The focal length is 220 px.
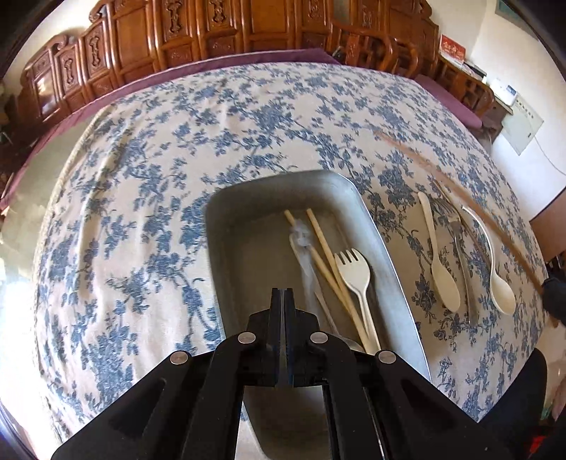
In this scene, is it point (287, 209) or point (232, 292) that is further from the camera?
point (287, 209)

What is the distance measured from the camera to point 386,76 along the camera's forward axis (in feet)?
1.507

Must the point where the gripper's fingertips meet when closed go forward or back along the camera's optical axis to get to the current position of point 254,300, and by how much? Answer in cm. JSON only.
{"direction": "forward", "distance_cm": 4.7}

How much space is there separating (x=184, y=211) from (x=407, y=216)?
25.2 cm

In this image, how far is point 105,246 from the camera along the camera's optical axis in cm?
19.1

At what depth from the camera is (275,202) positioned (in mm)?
196

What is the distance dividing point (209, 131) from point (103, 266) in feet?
0.757

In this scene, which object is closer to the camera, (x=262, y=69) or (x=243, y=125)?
(x=243, y=125)

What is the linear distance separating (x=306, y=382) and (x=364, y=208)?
133 millimetres

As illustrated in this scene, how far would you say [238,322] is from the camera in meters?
0.166

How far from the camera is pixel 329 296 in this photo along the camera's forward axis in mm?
181

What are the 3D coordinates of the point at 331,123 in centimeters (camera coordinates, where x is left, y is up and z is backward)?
(-7.6, 18.2, -29.7)

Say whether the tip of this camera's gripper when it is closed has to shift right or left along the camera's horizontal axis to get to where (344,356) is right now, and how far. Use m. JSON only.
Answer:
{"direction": "right", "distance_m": 0.023}

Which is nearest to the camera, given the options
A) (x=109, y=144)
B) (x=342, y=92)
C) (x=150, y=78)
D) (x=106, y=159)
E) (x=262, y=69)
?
(x=106, y=159)

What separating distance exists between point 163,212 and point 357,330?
227 millimetres

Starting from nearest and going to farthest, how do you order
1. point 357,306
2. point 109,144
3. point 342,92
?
1. point 357,306
2. point 109,144
3. point 342,92

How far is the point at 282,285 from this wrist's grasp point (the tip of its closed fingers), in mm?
53

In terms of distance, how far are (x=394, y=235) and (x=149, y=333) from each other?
0.263 meters

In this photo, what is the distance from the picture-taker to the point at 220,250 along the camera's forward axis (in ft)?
0.601

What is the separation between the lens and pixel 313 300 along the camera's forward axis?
0.588 feet

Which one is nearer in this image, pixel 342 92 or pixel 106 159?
pixel 106 159

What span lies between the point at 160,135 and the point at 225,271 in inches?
10.14

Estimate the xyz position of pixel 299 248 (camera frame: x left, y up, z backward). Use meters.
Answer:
(-0.016, -0.007, -0.197)

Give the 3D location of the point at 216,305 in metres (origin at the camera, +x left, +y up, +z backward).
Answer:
(0.040, -0.039, -0.122)

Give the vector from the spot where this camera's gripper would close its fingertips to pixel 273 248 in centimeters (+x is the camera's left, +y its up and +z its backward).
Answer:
(0.8, 2.7, -6.7)

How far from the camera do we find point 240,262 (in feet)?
0.627

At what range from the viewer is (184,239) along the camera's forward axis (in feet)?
0.658
